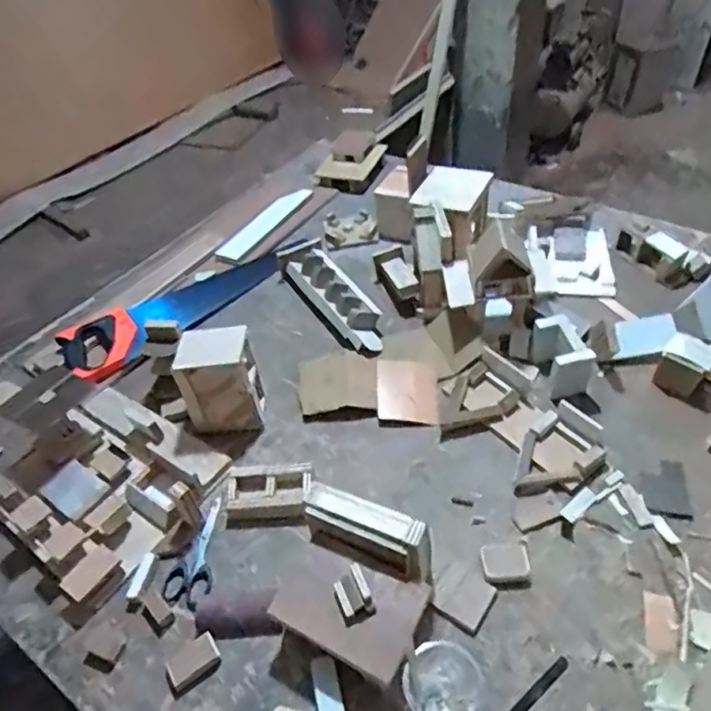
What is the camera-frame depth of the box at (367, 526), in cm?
64.0
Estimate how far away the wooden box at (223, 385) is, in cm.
84.0
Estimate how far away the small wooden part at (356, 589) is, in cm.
60.0
